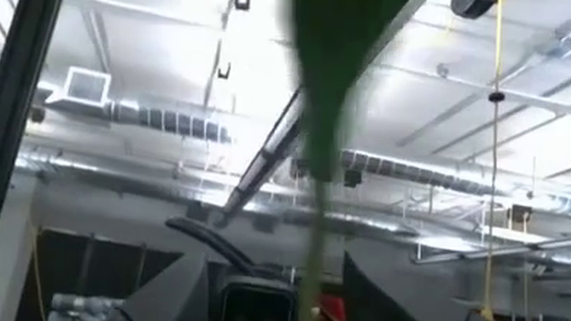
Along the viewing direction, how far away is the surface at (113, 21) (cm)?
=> 327 cm
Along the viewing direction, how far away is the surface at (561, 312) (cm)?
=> 515 cm
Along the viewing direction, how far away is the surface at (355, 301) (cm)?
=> 10 cm
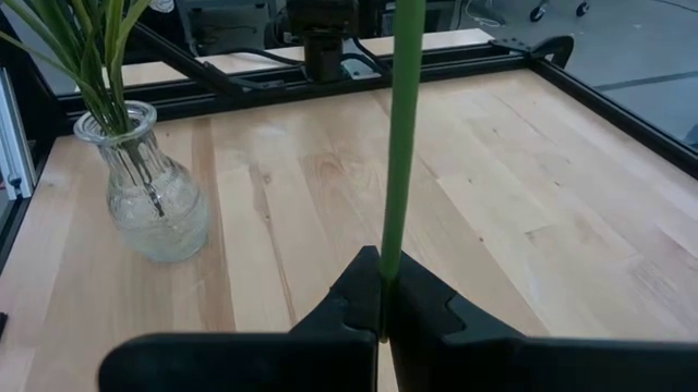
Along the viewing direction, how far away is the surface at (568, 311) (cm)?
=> 29 cm
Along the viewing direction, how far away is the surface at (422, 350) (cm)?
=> 7 cm
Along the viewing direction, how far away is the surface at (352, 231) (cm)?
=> 35 cm
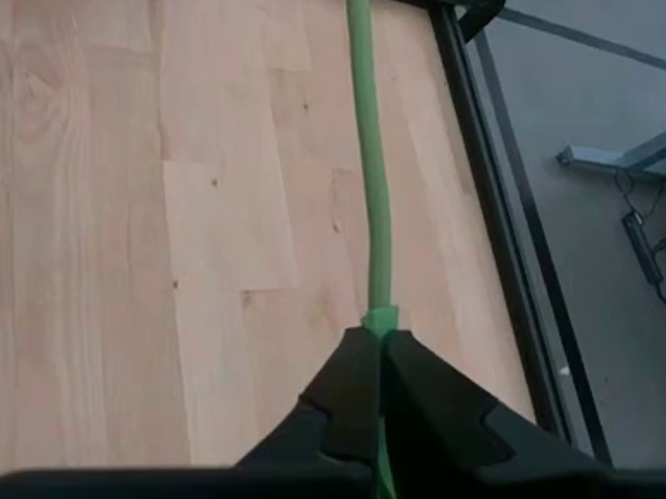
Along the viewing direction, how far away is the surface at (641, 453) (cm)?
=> 180 cm
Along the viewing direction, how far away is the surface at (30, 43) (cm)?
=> 38 cm
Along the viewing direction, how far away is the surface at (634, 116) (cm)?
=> 248 cm
